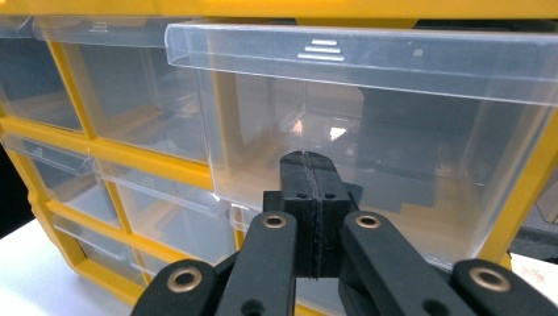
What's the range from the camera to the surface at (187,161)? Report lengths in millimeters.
Estimated at 177 millimeters.

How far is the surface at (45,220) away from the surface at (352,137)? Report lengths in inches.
It comes to 13.8 inches.

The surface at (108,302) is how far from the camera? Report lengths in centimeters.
32.9 centimeters.

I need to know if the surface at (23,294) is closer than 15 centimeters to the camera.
no

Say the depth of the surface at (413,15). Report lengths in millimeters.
66 millimeters.

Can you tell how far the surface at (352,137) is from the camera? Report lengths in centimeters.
It's about 11.2 centimeters away.

